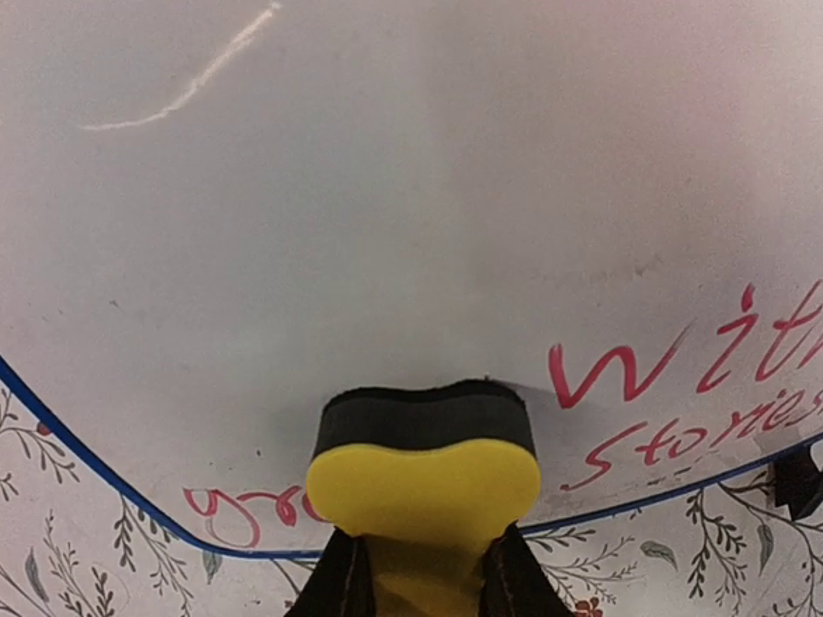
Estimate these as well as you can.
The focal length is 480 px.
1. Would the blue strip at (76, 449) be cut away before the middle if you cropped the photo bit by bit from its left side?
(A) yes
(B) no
(A) yes
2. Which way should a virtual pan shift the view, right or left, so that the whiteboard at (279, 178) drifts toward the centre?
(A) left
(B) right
(A) left
